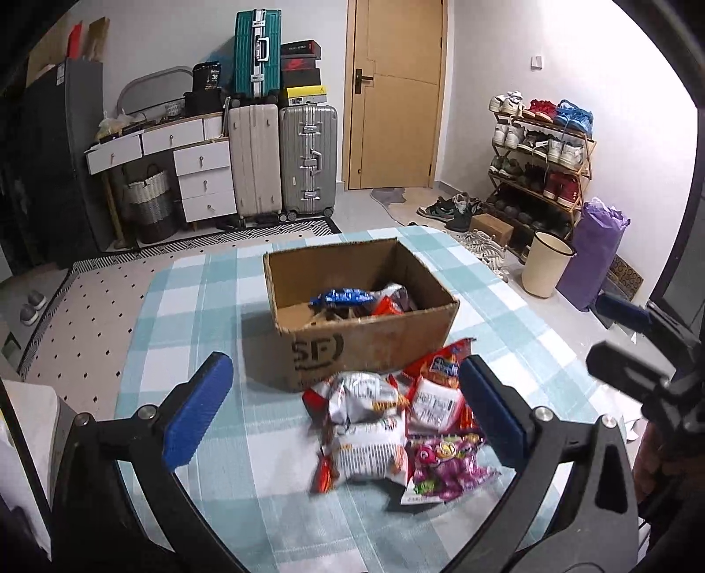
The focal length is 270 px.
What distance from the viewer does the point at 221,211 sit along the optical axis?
66.48 inches

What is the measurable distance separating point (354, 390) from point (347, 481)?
0.367 feet

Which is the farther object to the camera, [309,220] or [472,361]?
[309,220]

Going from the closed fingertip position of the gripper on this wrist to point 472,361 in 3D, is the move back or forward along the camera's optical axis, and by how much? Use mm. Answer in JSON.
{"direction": "back", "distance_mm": 27}

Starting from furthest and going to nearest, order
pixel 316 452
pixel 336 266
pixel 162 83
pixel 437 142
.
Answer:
pixel 437 142
pixel 162 83
pixel 336 266
pixel 316 452

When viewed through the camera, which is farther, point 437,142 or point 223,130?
point 437,142

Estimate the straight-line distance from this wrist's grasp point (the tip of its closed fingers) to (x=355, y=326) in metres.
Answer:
0.153

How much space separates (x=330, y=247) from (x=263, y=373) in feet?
0.688

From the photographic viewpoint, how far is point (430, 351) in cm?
34.7

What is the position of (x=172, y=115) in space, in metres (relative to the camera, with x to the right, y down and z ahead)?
(-1.219, -1.126, 1.324)

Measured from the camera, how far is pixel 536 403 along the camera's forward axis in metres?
0.311

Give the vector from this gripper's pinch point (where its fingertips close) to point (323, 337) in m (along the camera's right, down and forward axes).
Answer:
(-0.026, 0.027, 0.150)

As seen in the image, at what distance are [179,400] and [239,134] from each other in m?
1.761

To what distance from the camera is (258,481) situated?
0.232m

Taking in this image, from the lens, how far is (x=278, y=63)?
1.301 meters

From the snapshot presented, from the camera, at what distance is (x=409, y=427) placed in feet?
0.921

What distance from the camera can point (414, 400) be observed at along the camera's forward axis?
0.301 m

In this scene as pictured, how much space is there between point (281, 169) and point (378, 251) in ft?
4.927

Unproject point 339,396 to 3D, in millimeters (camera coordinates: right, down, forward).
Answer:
(-9, 125, 270)

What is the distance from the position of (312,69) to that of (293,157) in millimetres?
681

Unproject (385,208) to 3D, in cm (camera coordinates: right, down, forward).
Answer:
(30.0, -57.2, 215.5)

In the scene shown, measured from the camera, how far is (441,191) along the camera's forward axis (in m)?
2.741

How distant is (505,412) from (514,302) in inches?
21.09

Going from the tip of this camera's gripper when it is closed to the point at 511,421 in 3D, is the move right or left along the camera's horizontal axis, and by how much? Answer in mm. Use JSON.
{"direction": "right", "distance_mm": 52}

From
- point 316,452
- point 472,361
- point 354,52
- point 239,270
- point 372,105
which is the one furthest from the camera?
point 372,105

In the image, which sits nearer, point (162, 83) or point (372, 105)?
point (162, 83)

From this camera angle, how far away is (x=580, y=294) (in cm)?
135.3
